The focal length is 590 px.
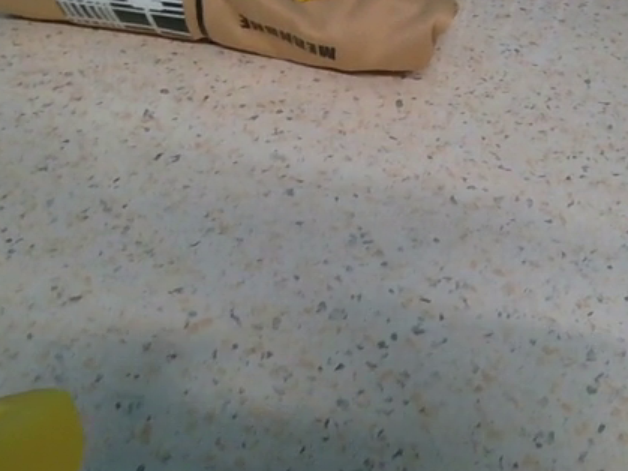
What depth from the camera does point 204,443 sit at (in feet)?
0.513

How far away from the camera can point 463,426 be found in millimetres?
160

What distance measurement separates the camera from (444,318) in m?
0.181

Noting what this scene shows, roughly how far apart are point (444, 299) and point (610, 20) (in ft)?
0.705

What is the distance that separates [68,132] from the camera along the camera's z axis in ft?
0.754

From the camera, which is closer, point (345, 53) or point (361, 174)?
point (361, 174)

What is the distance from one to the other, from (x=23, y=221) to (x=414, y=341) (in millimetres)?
135

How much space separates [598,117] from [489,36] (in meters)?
0.072

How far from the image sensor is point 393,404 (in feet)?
0.537

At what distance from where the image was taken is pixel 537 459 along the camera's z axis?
0.154 meters

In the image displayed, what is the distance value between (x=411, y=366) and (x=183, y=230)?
0.289 feet

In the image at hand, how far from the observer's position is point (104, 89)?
0.247m

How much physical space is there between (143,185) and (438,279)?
0.109m

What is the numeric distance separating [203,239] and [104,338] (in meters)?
0.044

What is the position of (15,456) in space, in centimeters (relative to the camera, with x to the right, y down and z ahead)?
(-4.0, 3.0, 8.3)

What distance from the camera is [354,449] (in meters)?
0.156

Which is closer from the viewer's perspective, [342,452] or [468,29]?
[342,452]

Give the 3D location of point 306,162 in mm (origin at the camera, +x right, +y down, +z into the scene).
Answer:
(-3, -28, 223)

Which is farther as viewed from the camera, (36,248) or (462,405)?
(36,248)

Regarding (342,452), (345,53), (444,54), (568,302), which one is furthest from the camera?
(444,54)

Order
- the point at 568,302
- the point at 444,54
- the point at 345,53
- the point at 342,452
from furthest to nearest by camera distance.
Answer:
the point at 444,54 → the point at 345,53 → the point at 568,302 → the point at 342,452

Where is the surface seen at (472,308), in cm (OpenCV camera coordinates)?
(5.1, 2.3, 18.4)

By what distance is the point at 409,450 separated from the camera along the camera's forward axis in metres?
0.156
